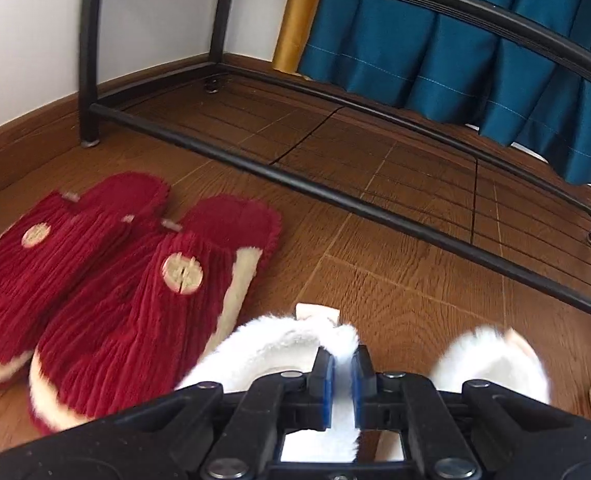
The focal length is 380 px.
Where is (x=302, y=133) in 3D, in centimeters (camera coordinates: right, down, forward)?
(0.9, -17.3, 61.1)

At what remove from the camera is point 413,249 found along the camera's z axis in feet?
1.357

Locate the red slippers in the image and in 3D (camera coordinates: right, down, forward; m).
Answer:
[97, 288], at (-0.137, 0.031, 0.239)

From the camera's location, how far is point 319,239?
398 millimetres

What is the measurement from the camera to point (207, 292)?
0.252 meters

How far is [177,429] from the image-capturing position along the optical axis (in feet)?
0.216

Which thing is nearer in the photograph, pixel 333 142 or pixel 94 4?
pixel 94 4

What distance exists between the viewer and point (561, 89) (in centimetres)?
47.5

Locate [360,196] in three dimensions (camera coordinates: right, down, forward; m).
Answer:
(0.082, -0.056, 0.487)

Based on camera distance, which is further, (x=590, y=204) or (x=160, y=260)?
(x=590, y=204)

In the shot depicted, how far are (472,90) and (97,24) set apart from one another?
1.788ft

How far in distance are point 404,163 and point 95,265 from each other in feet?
1.610

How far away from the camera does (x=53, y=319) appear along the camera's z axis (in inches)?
8.40

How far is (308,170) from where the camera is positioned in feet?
1.686

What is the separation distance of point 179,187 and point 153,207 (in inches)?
3.00

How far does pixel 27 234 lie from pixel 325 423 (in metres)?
0.316

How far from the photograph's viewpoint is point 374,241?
412mm

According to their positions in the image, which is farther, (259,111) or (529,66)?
(259,111)
